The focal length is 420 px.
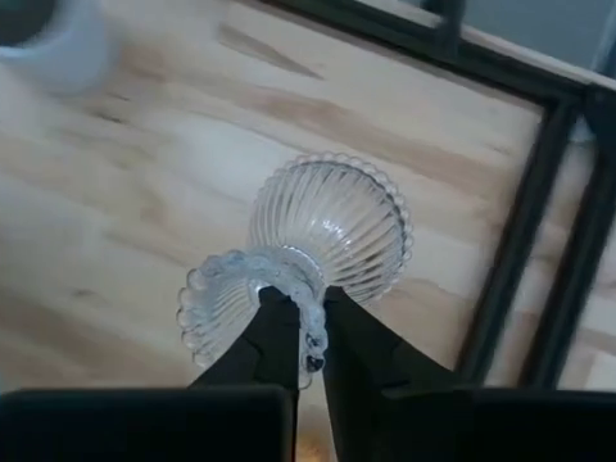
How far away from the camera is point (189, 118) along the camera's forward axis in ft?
1.223

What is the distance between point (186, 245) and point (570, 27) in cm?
40.6

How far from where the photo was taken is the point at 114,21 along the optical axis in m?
0.366

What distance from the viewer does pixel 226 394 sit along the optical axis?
35mm

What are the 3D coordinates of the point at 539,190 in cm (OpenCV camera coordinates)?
(20.6, -3.6, 39.1)

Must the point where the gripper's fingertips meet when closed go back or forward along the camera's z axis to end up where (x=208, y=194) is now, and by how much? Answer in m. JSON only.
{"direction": "forward", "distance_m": 0.256}

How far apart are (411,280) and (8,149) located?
1.250 ft

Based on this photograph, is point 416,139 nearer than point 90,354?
No

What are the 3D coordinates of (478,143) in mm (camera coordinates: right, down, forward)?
(153, -80, 392)

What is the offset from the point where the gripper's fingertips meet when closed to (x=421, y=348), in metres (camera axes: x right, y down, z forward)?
(0.098, 0.083, 0.262)

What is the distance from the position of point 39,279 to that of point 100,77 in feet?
0.618

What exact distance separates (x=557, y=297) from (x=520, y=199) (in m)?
0.091

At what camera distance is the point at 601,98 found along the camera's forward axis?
40.2cm

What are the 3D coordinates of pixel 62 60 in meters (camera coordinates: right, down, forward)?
(-0.192, -0.133, 0.307)

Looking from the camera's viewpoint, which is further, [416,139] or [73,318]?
[416,139]

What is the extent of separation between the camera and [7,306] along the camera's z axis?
341 millimetres

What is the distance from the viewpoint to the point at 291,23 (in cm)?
38.4

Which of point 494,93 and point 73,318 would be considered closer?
point 73,318

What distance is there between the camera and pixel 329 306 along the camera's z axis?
0.092m

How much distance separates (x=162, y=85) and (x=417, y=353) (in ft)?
1.204

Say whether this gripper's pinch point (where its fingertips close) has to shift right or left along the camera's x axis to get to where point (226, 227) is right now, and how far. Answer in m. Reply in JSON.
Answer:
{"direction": "left", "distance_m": 0.072}

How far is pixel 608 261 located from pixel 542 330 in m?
0.089

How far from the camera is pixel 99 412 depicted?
0.107ft

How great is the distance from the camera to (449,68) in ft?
1.294

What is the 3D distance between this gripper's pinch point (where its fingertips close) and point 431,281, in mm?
289
